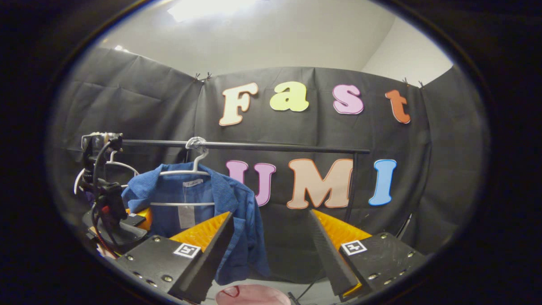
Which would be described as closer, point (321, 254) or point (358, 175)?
point (321, 254)

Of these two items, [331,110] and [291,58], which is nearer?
[331,110]

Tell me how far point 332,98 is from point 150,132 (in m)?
1.102

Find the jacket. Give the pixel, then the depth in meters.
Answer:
(205, 213), 0.285 meters

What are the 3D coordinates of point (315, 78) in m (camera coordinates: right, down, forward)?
(0.296, -0.555, 0.796)

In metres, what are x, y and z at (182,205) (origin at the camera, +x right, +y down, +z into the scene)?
(-0.197, 0.133, 0.254)

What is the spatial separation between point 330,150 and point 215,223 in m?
0.343

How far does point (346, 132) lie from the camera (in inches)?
27.44

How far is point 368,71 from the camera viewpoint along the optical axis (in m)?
0.860

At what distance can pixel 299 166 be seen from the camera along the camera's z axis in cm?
71.3

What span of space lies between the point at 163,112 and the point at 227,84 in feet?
1.698

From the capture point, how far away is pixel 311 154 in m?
0.718

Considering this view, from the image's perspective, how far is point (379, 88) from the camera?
2.256 feet

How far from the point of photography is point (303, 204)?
2.313 ft

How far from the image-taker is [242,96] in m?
0.865

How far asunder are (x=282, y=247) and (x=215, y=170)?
26.90 inches

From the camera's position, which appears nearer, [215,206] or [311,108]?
[215,206]

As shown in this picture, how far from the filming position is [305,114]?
758 mm
